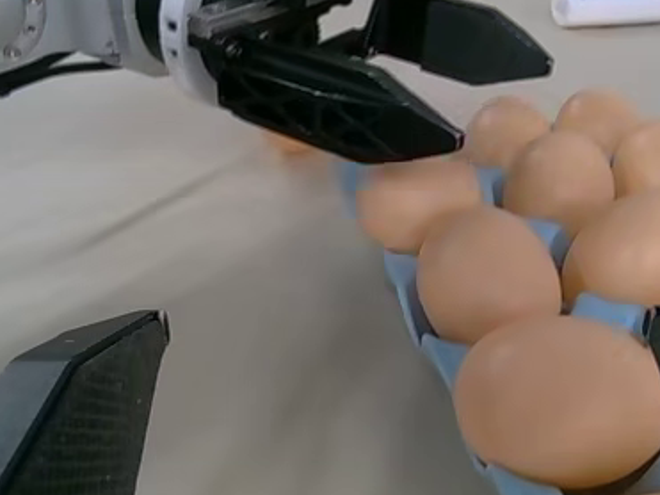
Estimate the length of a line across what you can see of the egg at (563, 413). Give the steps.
Physical size ~ 3.9 cm
Endpoints: (540, 320), (582, 488)
Apparent size = sqrt((582 - 540)**2 + (488 - 320)**2) = 173 px
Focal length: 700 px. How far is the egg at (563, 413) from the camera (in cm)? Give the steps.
Distance = focal length * physical size / apparent size = 700 * 3.9 / 173 = 15.8 cm
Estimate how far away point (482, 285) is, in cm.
19.2
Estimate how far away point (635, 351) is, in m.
0.16
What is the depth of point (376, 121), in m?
0.21
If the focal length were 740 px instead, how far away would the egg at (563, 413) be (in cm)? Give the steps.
Distance = focal length * physical size / apparent size = 740 * 3.9 / 173 = 16.7 cm
